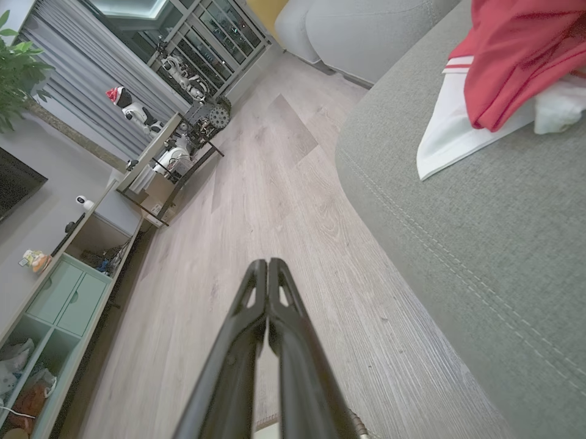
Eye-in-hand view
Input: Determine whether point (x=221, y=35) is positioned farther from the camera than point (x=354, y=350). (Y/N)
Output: Y
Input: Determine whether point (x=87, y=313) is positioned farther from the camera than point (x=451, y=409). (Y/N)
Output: Y
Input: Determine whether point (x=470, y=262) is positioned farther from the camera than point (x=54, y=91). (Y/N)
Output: N
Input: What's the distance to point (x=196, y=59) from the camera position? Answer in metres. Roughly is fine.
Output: 3.4 metres.
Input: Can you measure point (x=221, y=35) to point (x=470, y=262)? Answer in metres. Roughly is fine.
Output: Around 3.8 metres, point to point.
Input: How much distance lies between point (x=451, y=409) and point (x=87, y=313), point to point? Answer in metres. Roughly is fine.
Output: Approximately 1.7 metres.
